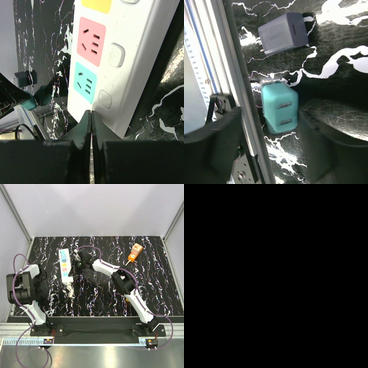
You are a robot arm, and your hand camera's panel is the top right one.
Which is farther out, pixel (x=367, y=65) or pixel (x=322, y=68)?
pixel (x=322, y=68)

Which is farther out, the teal plug at (x=280, y=108) or the grey plug at (x=282, y=33)?
the teal plug

Which is farther out, pixel (x=248, y=53) or the aluminium rail at (x=220, y=58)?
the aluminium rail at (x=220, y=58)

Which is farther out, pixel (x=285, y=120) or pixel (x=331, y=127)?
pixel (x=285, y=120)

Which is farther out, pixel (x=294, y=62) or pixel (x=289, y=160)?
pixel (x=289, y=160)

If I drew a straight line from the grey plug at (x=282, y=33) to the teal plug at (x=280, y=108), how long would it be?
~6.7 centimetres

How far are pixel (x=285, y=120) and the aluminium rail at (x=220, y=58) from each other?
~15.5 centimetres

